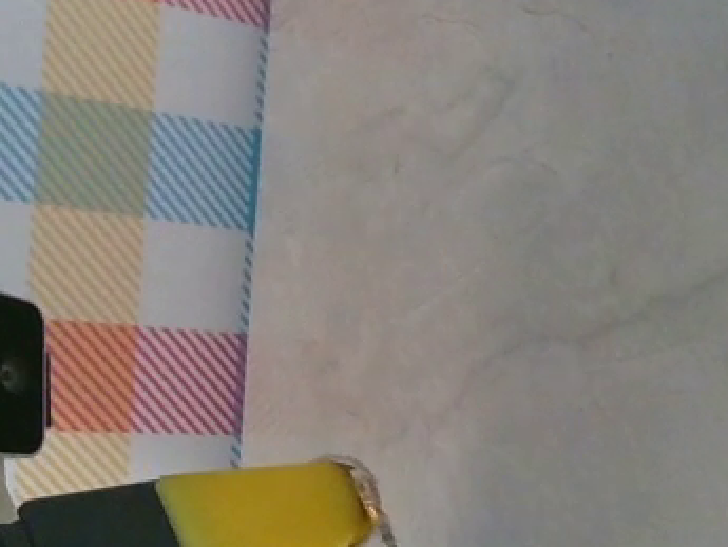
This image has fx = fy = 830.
From where the picture was taken, the spot at (72, 212) is about 65 centimeters away.
In this image, the depth of the spot at (266, 49) is roughly 73 centimeters.
The estimated depth of the spot at (522, 22) from the camera is 37 centimeters.
The depth of the spot at (549, 406) is 32 centimeters.
Measured from the camera, the spot at (461, 30) is 42 centimeters away.
From where the picture was taken, the spot at (577, 83) is about 33 centimeters away.
Measured point to point, the spot at (266, 49) and the spot at (695, 518) are 57 centimeters apart.
